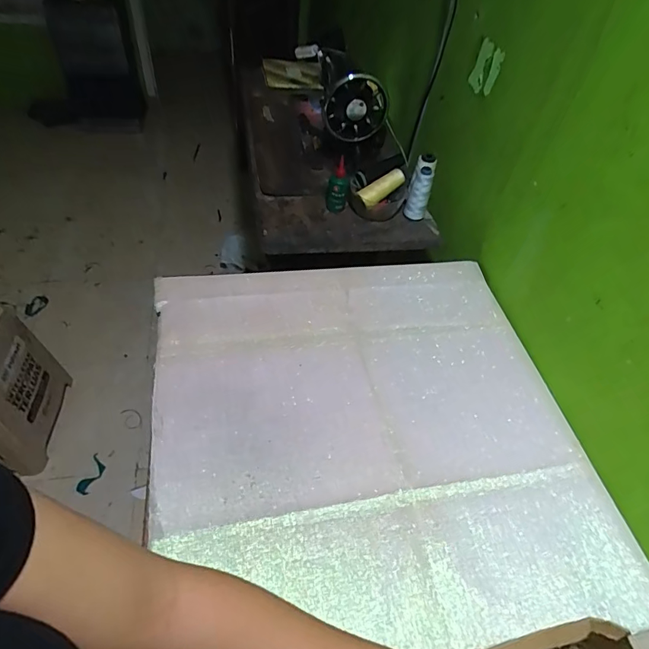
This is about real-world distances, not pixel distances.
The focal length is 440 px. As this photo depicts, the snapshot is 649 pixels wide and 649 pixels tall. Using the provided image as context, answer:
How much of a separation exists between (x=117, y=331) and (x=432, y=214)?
4.106 feet

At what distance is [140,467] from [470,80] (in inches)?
52.54

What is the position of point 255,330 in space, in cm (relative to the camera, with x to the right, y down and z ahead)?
(-11.6, 0.9, 74.6)

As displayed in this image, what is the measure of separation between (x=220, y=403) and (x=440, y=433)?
32.5 cm

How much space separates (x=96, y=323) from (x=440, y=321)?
4.675 ft

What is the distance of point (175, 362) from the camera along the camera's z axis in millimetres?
692

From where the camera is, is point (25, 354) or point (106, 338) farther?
point (106, 338)

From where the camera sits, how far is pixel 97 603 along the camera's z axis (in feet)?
0.824

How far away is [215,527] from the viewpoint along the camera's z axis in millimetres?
537

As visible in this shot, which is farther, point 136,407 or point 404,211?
point 136,407

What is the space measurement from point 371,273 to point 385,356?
0.191 m

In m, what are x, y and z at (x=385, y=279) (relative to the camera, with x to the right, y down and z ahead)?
(0.115, -0.085, 0.838)

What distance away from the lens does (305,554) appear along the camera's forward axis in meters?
0.525

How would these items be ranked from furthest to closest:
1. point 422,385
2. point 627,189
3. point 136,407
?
point 136,407
point 422,385
point 627,189

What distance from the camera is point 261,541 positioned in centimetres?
52.9

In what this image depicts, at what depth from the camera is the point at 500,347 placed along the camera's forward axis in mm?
760

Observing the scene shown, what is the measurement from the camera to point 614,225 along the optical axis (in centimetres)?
59.4

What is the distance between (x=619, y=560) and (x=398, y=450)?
29.7 cm

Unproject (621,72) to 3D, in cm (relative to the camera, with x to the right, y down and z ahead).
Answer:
(37.6, -31.9, 56.1)

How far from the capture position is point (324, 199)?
97.7cm

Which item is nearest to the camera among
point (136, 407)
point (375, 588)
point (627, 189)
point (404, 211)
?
point (375, 588)

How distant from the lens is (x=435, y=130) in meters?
1.104

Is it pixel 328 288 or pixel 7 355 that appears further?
pixel 7 355
